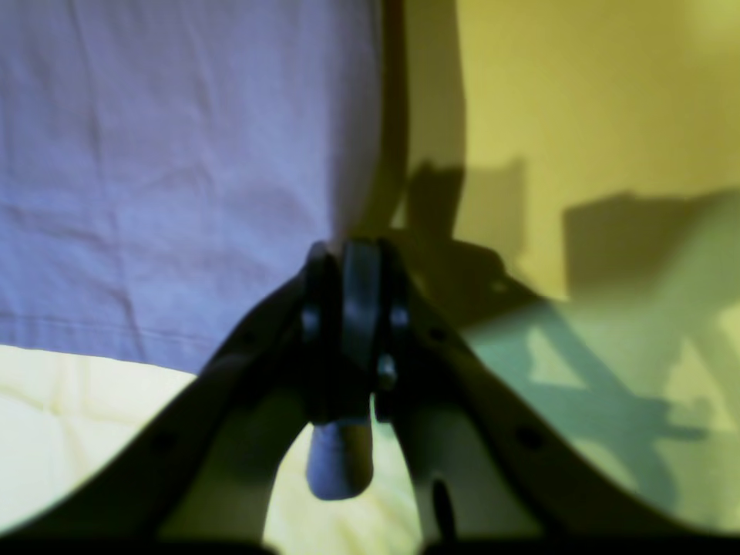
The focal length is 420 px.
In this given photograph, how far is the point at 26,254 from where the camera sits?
0.646ft

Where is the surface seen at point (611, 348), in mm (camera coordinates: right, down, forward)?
(80, 24, 143)

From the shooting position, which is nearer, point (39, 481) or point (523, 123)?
point (523, 123)

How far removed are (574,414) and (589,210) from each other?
7.2 cm

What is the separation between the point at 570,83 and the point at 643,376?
96 millimetres

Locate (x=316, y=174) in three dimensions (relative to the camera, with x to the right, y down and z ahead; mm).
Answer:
(-19, -36, 145)

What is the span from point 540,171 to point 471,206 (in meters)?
0.024

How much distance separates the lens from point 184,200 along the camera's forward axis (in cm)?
16.6

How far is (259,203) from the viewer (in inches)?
6.14

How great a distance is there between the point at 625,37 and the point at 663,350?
95 mm

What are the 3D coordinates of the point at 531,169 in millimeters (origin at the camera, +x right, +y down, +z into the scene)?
(52, -35, 138)

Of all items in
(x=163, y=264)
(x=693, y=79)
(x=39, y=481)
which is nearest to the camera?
(x=693, y=79)

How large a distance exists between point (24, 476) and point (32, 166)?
0.712 ft

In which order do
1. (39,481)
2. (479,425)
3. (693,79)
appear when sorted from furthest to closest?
(39,481) → (693,79) → (479,425)

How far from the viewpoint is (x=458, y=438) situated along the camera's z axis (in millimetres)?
71

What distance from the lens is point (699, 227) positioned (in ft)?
0.416

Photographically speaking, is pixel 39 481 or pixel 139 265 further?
pixel 39 481

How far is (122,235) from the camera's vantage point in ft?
0.581

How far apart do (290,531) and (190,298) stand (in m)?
0.123

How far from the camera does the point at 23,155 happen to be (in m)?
0.184

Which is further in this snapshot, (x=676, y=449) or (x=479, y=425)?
(x=676, y=449)

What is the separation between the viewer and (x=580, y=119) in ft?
0.428

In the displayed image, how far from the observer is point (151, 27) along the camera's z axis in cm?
15.8
